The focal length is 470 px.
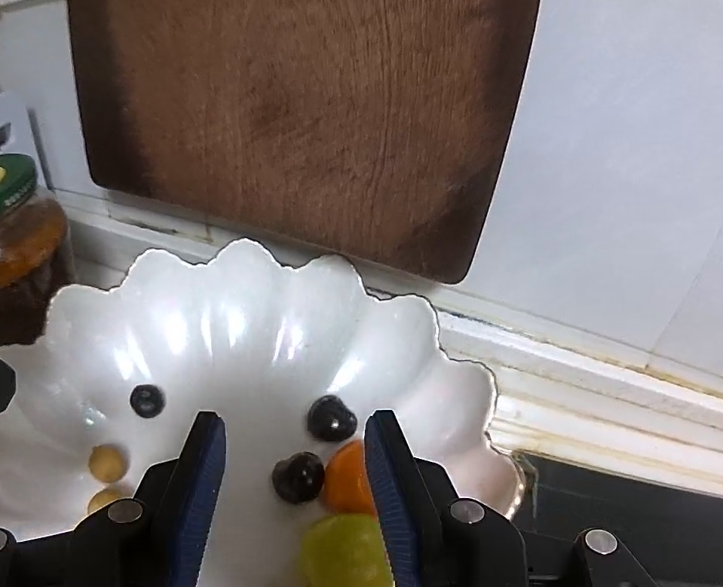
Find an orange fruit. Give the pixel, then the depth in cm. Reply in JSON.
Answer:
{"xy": [347, 478], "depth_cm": 21.6}

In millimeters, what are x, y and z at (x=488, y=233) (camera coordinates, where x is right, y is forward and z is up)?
(77, 269, 35)

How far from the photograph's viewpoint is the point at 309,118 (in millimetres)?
221

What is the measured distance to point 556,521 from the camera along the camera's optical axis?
24.4 cm

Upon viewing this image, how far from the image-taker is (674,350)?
10.77 inches

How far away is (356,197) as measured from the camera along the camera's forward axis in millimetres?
239

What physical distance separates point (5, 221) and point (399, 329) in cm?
24.2

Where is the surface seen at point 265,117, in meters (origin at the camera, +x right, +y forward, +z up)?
(-0.048, 0.226, 0.092)

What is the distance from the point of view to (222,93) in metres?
0.22

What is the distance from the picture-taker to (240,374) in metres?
0.29

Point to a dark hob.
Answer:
[703,504]

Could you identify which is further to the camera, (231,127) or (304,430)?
(304,430)

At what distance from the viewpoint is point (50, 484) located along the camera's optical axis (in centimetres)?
19.8

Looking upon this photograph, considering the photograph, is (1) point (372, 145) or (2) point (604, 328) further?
(2) point (604, 328)

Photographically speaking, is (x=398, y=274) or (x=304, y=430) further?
(x=398, y=274)

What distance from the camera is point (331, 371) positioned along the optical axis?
295 millimetres

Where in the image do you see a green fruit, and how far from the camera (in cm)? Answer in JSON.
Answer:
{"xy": [345, 561], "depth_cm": 17.8}

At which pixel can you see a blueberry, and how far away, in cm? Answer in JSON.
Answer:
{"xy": [147, 400], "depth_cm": 25.5}

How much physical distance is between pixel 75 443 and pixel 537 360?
0.30 metres

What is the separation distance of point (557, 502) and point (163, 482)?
0.836ft

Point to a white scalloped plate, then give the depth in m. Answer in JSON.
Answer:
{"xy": [243, 308], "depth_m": 0.297}

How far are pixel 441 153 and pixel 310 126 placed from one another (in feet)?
0.22
